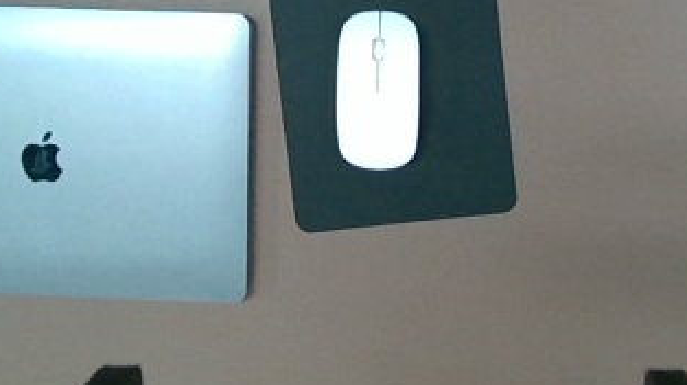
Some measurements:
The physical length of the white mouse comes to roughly 11 cm.
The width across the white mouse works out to 6 cm.
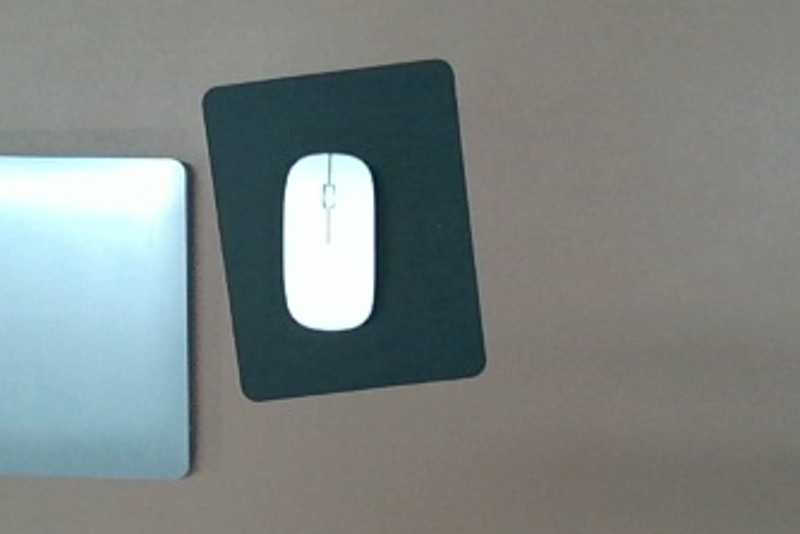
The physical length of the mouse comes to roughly 11 cm.
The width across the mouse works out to 6 cm.
